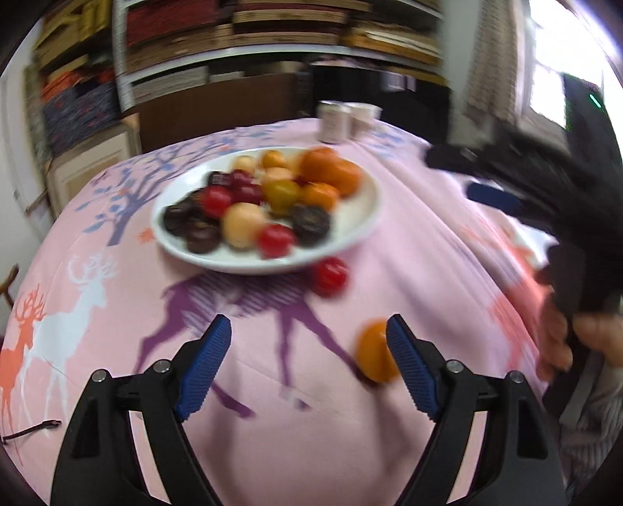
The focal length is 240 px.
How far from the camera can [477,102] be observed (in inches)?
37.30

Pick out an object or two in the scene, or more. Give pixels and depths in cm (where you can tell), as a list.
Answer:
- drink can [333,121]: 42.8 cm
- loose red tomato [330,275]: 17.6 cm
- loose orange [374,352]: 12.9 cm
- white plate [362,218]

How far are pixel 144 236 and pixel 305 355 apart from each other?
0.235 m

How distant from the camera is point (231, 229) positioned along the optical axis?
7.69 inches

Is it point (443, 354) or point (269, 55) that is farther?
point (269, 55)

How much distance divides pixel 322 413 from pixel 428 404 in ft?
0.265

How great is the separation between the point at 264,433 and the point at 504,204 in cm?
25.1

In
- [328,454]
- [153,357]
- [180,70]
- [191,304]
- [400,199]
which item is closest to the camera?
[328,454]

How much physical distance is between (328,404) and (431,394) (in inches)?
3.22

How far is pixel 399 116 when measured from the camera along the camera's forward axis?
3.700 feet

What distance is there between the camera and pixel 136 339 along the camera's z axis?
0.150 meters

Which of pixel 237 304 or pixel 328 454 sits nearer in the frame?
pixel 328 454

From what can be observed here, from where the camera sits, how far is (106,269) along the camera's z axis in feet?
0.659

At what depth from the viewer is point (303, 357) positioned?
0.152m

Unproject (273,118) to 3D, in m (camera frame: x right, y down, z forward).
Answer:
(-0.170, -0.688, 1.042)

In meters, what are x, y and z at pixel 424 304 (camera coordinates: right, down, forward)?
(0.097, 0.040, 0.179)

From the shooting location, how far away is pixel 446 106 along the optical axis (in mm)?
1145

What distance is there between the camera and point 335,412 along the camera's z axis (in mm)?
123
